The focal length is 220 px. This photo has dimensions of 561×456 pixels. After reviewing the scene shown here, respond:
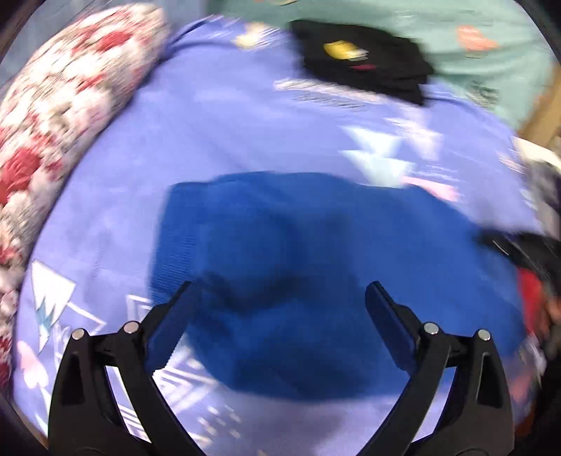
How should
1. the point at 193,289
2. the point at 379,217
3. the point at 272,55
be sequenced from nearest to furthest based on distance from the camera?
the point at 193,289 < the point at 379,217 < the point at 272,55

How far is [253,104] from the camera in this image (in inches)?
10.40

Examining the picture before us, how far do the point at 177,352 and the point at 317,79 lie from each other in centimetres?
39.7

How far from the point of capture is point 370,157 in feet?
0.81

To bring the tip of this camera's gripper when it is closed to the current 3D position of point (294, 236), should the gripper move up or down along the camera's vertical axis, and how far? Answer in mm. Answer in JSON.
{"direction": "up", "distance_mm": 26}

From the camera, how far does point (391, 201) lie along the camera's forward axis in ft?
0.57

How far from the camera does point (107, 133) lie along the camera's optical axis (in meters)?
0.23

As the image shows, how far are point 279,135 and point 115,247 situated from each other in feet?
0.72

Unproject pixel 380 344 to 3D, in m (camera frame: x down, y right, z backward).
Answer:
(0.087, 0.072, -0.126)

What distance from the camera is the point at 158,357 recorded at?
6.2cm

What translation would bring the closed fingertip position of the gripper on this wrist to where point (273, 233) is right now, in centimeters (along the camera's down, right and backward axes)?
(-2.8, -0.4, -1.5)

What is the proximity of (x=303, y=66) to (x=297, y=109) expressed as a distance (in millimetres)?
83

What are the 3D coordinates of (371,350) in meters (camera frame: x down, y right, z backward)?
(0.090, 0.064, -0.123)

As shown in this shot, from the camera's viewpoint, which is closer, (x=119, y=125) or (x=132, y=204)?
(x=132, y=204)

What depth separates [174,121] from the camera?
241mm

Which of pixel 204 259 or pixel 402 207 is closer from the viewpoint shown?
pixel 204 259

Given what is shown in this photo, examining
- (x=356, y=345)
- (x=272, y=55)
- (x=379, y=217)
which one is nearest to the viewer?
(x=356, y=345)

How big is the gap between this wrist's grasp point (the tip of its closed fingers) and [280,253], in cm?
1.9

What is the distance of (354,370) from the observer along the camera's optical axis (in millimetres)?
116

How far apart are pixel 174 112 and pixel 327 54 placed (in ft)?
0.78

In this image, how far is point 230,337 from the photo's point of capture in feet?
0.38

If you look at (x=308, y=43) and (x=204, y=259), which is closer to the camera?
(x=204, y=259)

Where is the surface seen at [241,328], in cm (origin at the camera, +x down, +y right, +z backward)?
(6.4, -2.4, -11.9)

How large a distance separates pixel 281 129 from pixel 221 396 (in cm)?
27.8

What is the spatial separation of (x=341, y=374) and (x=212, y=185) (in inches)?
6.35

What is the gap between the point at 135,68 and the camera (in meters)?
0.25

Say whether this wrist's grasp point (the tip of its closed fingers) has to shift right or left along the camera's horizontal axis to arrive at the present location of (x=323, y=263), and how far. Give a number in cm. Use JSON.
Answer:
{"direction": "right", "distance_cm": 3.1}
